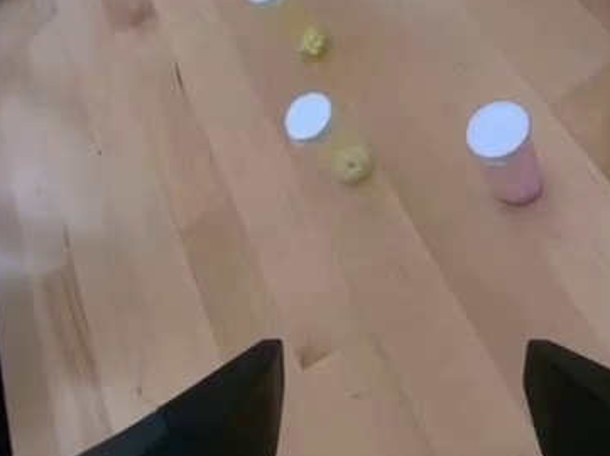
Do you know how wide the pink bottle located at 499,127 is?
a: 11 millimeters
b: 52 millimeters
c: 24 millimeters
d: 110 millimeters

c

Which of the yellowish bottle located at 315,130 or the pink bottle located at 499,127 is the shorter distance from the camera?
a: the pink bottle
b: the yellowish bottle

a

